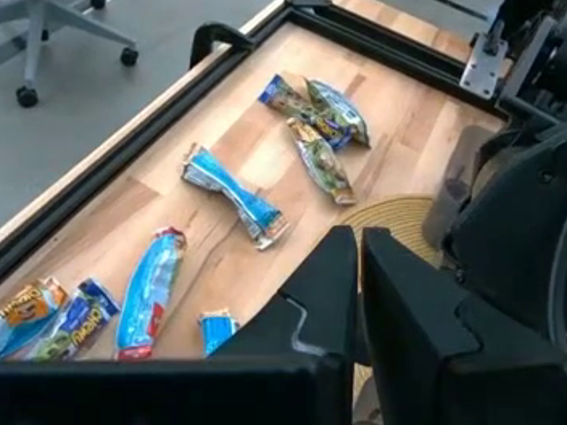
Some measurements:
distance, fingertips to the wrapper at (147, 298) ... 0.363 m.
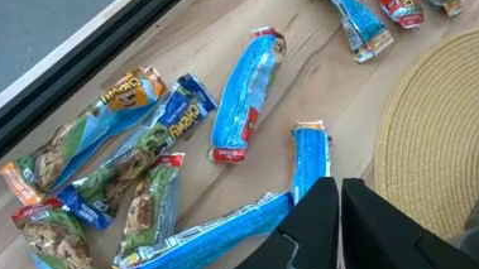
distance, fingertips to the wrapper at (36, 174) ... 0.268 m.
